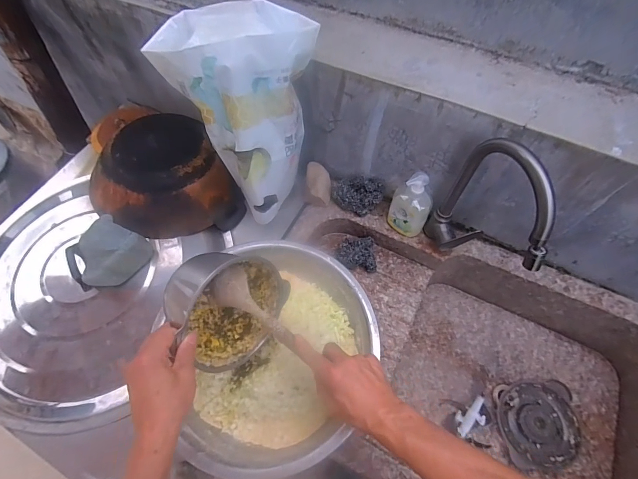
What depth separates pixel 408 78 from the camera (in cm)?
60.0

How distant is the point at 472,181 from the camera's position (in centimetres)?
70.1

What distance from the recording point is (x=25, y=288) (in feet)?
2.475

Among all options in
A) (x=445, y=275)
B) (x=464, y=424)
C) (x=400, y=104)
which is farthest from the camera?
(x=445, y=275)

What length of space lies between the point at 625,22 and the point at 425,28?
0.955 ft

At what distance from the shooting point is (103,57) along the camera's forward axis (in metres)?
1.012

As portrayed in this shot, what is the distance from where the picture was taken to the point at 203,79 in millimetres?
527

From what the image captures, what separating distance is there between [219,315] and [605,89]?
736 mm

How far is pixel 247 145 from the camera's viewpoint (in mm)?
612

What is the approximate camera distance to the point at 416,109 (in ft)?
2.027

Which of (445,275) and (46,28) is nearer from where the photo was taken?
(445,275)

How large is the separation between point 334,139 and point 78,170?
776 millimetres

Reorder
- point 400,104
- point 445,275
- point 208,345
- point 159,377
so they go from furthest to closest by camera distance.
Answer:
point 445,275 → point 400,104 → point 208,345 → point 159,377

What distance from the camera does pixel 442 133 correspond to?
63.0 centimetres

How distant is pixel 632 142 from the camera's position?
528 mm

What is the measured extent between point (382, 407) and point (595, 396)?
75.9 cm

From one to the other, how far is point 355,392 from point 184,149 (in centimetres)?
64.9

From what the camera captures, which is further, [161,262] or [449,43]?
[161,262]

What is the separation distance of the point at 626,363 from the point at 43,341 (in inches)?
52.18

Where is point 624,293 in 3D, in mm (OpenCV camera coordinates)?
(670, 118, 759)

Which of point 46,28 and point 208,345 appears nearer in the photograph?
point 208,345

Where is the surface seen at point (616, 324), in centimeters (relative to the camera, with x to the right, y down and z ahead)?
(65.4, 18.6, 76.0)

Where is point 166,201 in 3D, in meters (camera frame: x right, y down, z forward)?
(-0.340, -0.084, 0.769)
